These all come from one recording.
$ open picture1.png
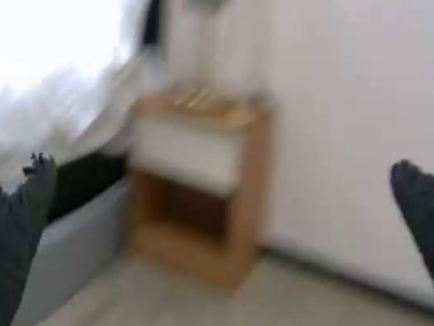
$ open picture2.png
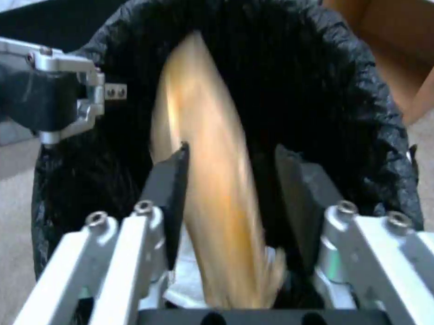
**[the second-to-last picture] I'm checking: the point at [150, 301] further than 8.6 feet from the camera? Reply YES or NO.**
NO.

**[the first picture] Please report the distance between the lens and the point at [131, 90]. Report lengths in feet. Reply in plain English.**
In camera coordinates, the point at [131, 90] has a depth of 4.6 feet.

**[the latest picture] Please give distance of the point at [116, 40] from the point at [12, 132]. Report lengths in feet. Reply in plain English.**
The segment joining the point at [116, 40] and the point at [12, 132] has a length of 2.0 feet.

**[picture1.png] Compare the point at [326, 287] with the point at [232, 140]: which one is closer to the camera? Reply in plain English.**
For the point at [326, 287] versus the point at [232, 140], closer to the camera is the point at [232, 140].

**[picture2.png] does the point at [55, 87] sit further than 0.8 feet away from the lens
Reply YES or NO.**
NO.

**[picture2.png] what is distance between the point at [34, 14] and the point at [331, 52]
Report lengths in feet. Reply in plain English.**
The distance separating the point at [34, 14] and the point at [331, 52] is roughly 1.9 feet.

